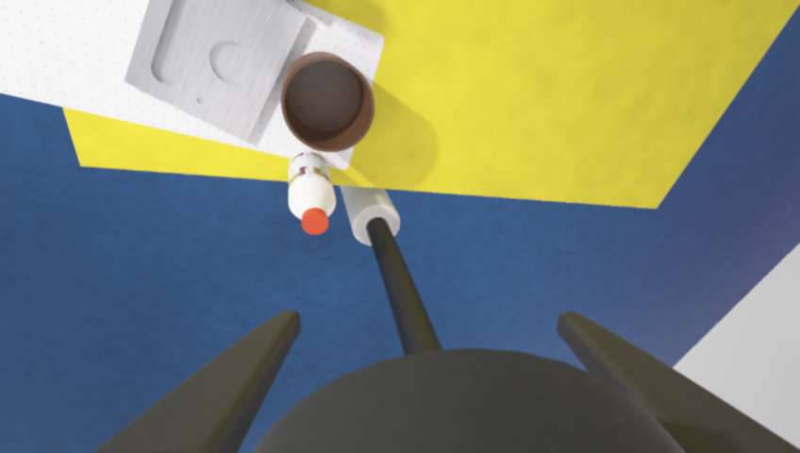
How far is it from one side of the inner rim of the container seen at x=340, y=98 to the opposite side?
4.2 inches.
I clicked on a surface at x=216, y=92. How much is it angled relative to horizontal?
0 deg.
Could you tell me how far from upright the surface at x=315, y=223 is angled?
90 deg.
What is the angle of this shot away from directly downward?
37 deg.
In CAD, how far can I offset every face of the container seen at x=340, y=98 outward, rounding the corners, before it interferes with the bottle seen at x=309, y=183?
1.0 inches.
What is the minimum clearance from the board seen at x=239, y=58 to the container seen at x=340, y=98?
0.3 inches.
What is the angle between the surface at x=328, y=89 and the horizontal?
0 deg.
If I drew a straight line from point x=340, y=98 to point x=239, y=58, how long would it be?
5.3 inches.
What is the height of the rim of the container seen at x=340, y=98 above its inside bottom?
3.0 inches.
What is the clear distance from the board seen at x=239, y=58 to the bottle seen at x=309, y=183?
2.5 inches.
